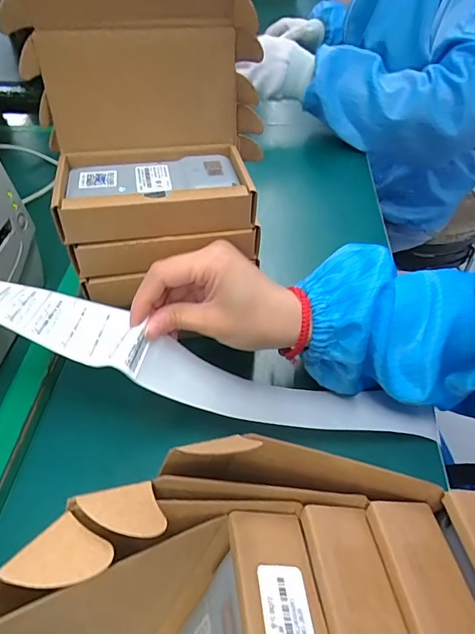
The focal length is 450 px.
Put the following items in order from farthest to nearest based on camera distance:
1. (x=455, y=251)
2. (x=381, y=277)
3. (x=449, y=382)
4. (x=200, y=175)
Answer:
(x=455, y=251), (x=449, y=382), (x=200, y=175), (x=381, y=277)

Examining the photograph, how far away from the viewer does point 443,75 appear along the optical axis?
0.52 m

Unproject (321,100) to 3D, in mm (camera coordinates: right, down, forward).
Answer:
(111, -285, 586)

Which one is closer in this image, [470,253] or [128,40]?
[128,40]

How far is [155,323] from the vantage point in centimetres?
29.1

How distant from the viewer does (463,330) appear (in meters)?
0.32

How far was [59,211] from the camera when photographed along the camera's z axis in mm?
279

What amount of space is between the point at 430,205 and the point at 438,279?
1.582 ft

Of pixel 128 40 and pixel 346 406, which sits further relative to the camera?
pixel 346 406

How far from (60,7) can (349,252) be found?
234 millimetres

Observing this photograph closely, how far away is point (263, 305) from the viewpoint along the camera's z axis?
0.926ft

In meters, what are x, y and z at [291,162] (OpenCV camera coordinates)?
(0.082, -0.236, 0.684)

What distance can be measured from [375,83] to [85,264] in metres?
0.45

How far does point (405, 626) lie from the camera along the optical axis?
14.1 centimetres

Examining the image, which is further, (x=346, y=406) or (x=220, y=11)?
(x=346, y=406)

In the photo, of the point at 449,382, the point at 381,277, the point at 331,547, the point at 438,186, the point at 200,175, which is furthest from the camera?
the point at 438,186

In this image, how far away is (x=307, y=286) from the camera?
311mm

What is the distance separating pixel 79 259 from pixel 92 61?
0.13 meters

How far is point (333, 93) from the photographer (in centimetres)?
58.1

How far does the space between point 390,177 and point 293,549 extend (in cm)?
68.9

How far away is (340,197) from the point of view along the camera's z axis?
70.4cm

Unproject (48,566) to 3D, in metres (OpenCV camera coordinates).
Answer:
(-0.052, 0.068, 0.122)

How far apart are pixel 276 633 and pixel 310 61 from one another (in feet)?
2.14
